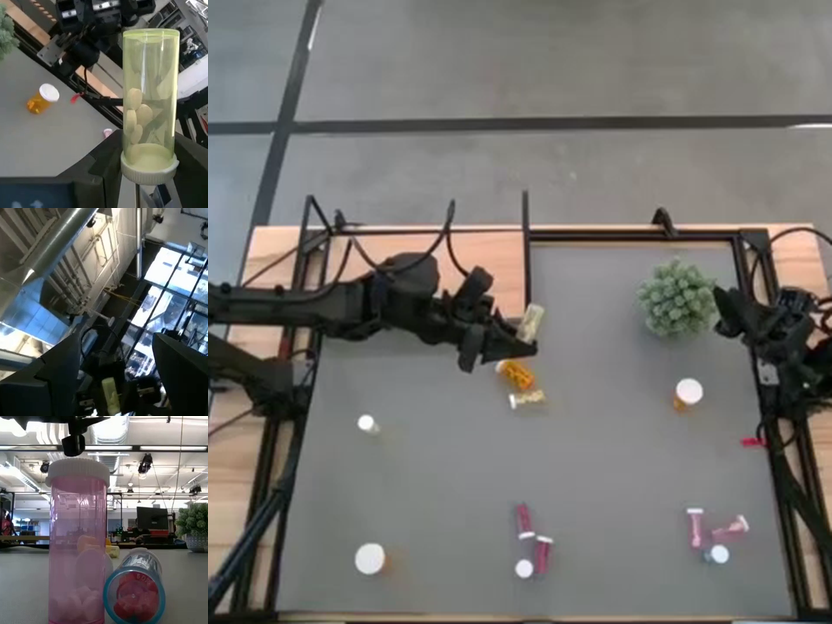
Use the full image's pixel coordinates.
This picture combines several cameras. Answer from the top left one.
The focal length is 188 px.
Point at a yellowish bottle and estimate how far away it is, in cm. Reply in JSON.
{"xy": [149, 104], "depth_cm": 7.6}
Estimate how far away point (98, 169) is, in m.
0.063
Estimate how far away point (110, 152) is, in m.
0.076
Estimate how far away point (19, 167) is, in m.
0.337
